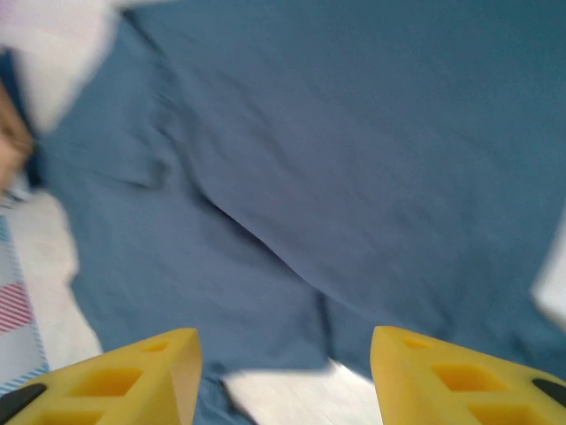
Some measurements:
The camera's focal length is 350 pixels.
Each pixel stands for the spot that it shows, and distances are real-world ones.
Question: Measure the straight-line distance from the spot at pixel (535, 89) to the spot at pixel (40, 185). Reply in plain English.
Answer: The segment joining the spot at pixel (535, 89) and the spot at pixel (40, 185) has a length of 24.2 inches.

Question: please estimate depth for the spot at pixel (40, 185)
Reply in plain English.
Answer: From the viewpoint of this photo, the spot at pixel (40, 185) is 20.9 inches away.

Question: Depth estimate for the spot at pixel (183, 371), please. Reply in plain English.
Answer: The distance from the camera to the spot at pixel (183, 371) is 3.1 inches.

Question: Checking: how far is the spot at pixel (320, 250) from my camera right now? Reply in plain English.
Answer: Seen from the camera, the spot at pixel (320, 250) lies at a depth of 11.3 inches.

